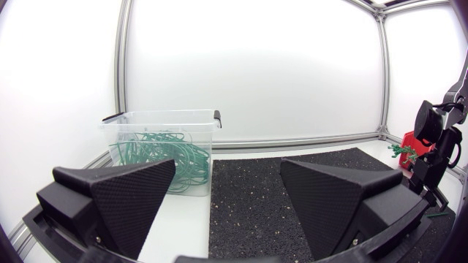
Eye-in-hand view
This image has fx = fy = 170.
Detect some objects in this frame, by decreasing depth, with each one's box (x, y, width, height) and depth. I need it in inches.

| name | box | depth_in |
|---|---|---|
| green cable | [110, 133, 100, 60] | 12.7 |
| clear plastic bin | [101, 110, 120, 86] | 11.9 |
| black speckled rubber mat | [209, 148, 246, 115] | 10.7 |

